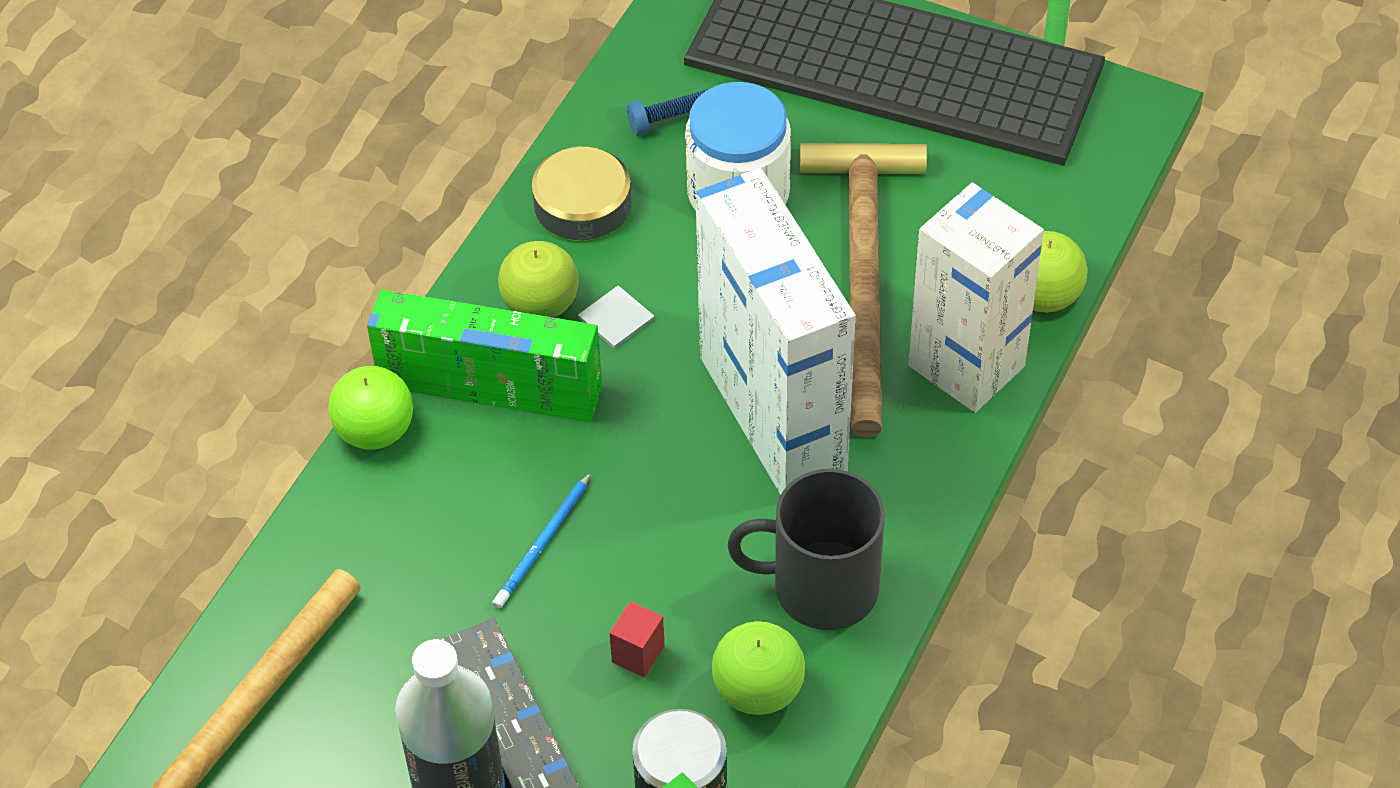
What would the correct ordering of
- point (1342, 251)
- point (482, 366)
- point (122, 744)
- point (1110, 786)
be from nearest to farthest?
1. point (122, 744)
2. point (482, 366)
3. point (1110, 786)
4. point (1342, 251)

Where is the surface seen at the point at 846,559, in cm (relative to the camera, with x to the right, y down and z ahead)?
(10.9, 12.3, 195.9)

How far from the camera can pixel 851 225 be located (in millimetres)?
2254

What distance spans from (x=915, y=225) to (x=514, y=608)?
508 mm

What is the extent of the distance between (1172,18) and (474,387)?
169.6 centimetres

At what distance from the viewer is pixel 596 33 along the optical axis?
11.654 feet

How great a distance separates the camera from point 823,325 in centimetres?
194.5

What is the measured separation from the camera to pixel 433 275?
3.307 metres

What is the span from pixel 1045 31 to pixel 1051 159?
1.130 m

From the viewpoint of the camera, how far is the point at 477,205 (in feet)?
11.071

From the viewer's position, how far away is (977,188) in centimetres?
206.7

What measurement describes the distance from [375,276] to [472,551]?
1272 millimetres

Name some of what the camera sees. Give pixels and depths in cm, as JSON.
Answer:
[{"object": "box", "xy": [974, 296], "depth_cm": 204.9}]

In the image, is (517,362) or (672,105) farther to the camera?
(672,105)

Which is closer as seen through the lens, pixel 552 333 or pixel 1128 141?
pixel 552 333

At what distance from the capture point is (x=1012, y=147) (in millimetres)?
2319

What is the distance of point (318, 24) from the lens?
3.571 m

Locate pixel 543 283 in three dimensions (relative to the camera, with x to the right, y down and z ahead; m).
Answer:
(-0.130, -0.091, 2.177)
